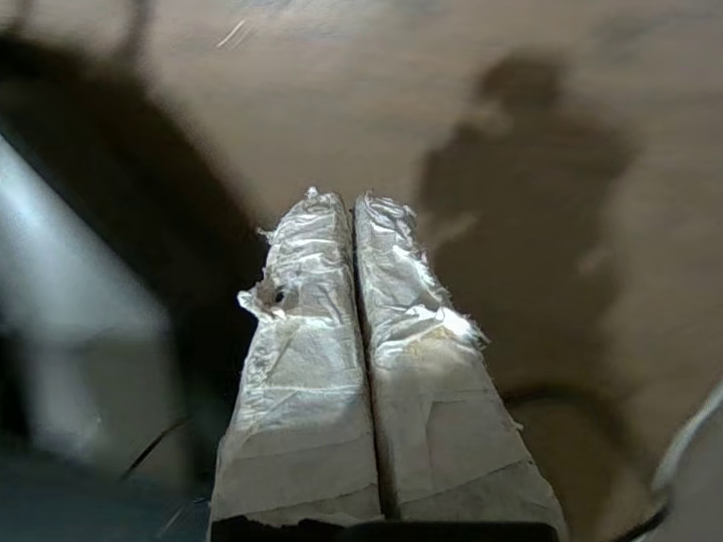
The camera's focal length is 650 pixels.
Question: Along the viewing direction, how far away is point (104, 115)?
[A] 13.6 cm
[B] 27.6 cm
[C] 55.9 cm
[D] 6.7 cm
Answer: C

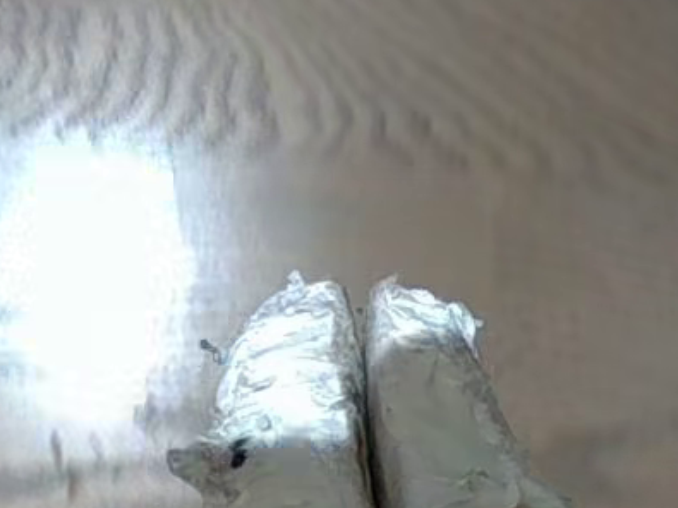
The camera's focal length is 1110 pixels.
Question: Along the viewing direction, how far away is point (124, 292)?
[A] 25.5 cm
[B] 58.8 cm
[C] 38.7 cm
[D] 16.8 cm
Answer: B

